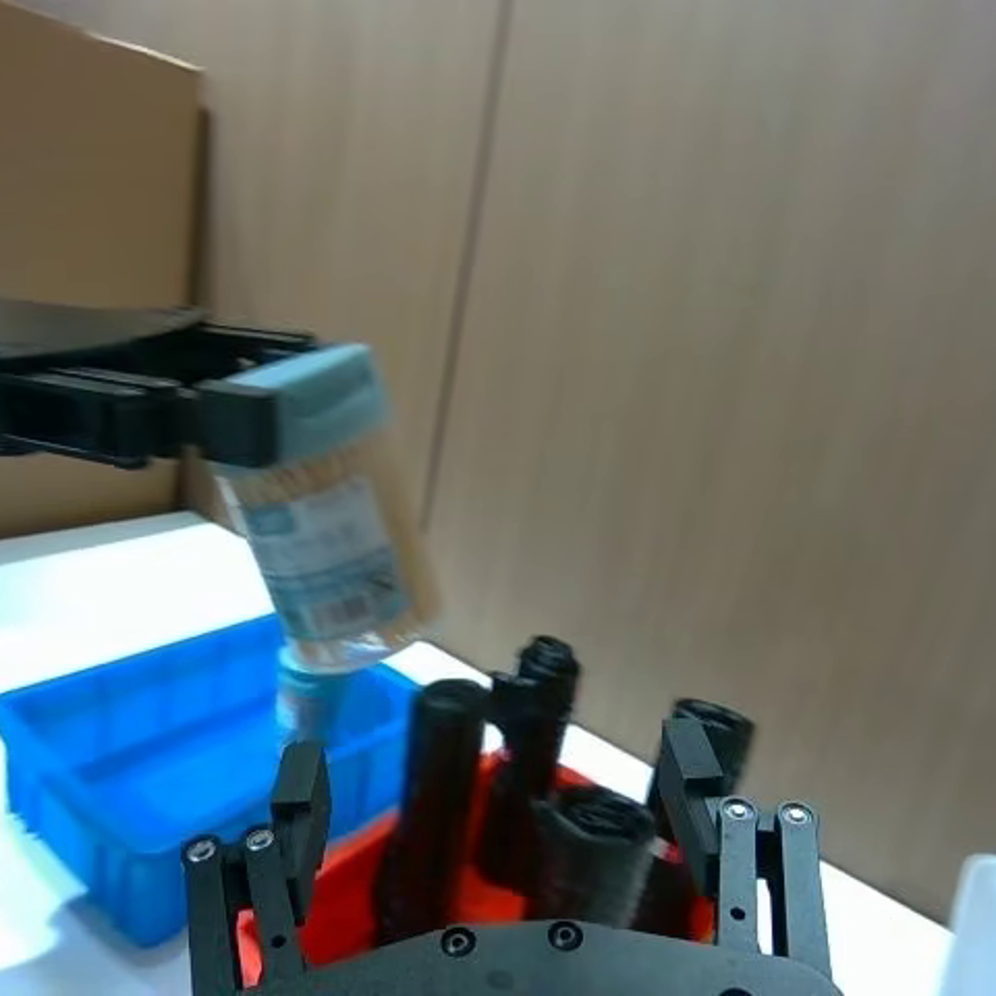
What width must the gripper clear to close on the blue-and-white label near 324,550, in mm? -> About 34 millimetres
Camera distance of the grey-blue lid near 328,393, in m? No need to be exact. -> About 0.20 metres
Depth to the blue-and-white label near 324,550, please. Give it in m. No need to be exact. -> About 0.21 metres
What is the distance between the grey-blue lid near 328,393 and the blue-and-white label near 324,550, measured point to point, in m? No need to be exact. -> About 0.04 metres
